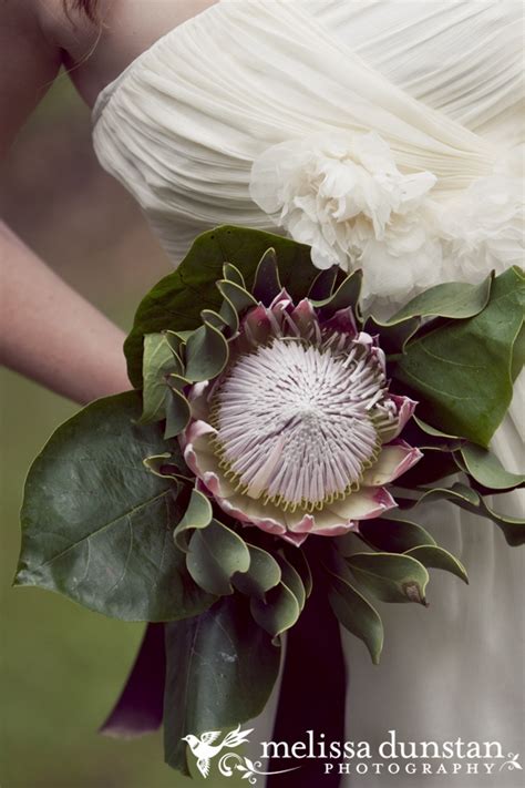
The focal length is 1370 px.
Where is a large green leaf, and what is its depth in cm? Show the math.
Pixel: (106, 519)
Edge pixels: (80, 412), (133, 618)
Apparent span = √((133 - 80)² + (618 - 412)²) = 213 px
True span ≈ 12.8 cm
Depth = focal length · true span / apparent span = 1370 · 12.8 / 213 = 82.3 cm
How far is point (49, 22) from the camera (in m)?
0.964
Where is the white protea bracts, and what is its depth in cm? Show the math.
Pixel: (299, 422)
Edge pixels: (299, 303), (299, 542)
Apparent span = 542 - 303 = 239 px
True span ≈ 14.0 cm
Depth = focal length · true span / apparent span = 1370 · 14.0 / 239 = 80.3 cm
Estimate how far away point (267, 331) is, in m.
0.822
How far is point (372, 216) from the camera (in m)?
0.846
